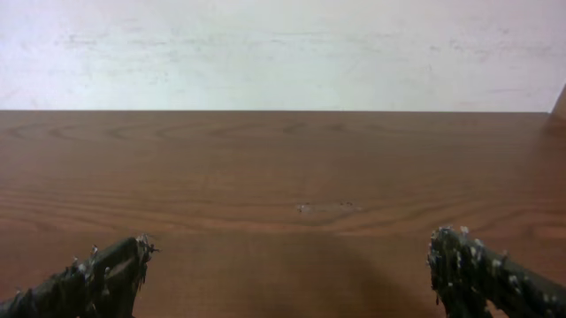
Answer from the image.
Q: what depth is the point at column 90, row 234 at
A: Roughly 32.2 centimetres from the viewpoint.
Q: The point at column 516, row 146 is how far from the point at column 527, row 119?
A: 14.3 centimetres
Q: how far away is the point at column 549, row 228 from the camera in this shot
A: Somewhere near 32.8 centimetres.
